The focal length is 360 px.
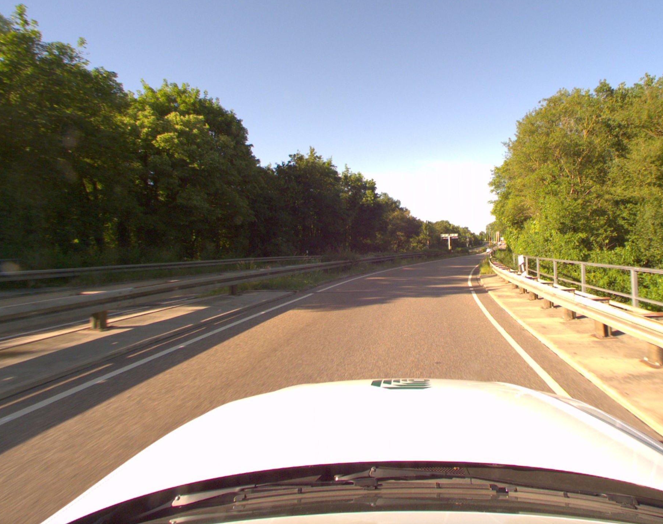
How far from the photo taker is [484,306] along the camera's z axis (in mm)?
8636

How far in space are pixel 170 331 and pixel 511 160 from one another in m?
17.0

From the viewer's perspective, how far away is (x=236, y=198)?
1040 inches

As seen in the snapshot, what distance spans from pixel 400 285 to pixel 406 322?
6.57 m

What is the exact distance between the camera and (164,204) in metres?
26.0

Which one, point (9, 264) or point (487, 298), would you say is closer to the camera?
point (487, 298)

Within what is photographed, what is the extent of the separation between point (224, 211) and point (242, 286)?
61.1ft

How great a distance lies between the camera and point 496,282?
1351 cm

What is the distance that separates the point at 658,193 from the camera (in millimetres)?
12639

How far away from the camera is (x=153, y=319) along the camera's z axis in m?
7.44

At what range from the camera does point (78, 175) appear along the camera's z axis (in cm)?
1888

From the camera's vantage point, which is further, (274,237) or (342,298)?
(274,237)

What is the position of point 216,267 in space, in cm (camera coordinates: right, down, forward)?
(-659, 27, 2309)

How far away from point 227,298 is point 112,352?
4701 millimetres

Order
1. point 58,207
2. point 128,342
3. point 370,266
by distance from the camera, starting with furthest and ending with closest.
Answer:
point 370,266 → point 58,207 → point 128,342

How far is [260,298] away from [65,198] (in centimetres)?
1345

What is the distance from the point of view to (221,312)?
8.23m

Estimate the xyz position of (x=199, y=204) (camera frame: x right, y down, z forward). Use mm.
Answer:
(-7907, -3619, 23978)

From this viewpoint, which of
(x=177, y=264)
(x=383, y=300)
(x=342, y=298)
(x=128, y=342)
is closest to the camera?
(x=128, y=342)

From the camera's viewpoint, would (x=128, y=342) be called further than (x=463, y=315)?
No

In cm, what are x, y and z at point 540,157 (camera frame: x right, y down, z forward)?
(1080, -529, 1668)

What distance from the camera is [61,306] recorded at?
5.69m

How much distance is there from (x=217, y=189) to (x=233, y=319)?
64.2 feet
